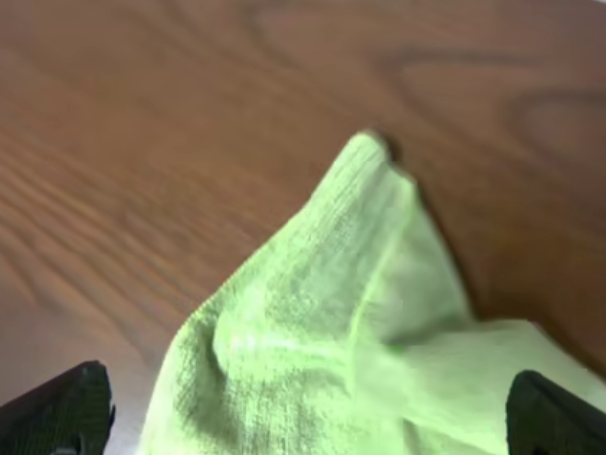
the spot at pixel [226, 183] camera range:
0.316 m
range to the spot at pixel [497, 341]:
0.245 m
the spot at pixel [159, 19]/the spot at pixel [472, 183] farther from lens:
the spot at pixel [159, 19]
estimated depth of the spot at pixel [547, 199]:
0.281 m
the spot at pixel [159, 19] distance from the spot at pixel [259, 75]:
0.102 m
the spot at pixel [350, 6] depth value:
0.346 m
